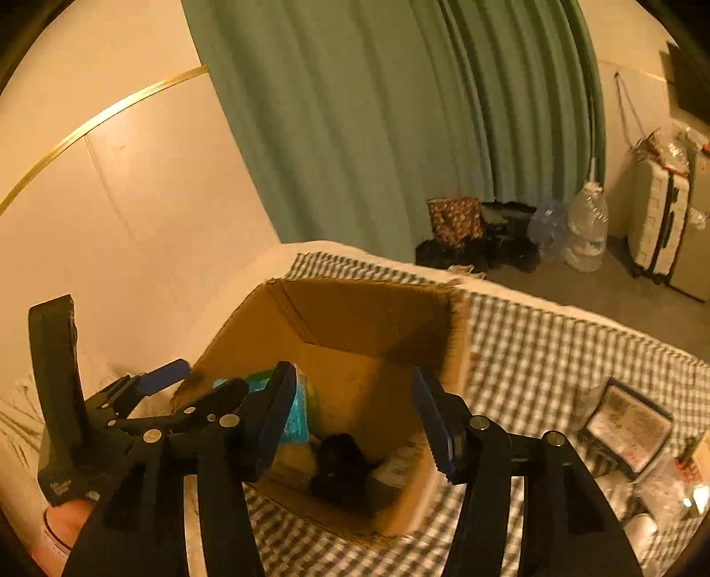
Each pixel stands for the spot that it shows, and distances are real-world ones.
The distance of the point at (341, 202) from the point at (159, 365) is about 0.764 m.
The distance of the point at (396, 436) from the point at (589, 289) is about 1.306 m.
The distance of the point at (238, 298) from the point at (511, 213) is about 1.751 m.
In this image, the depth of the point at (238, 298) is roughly 0.610 m.
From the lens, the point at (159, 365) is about 0.552 m away.
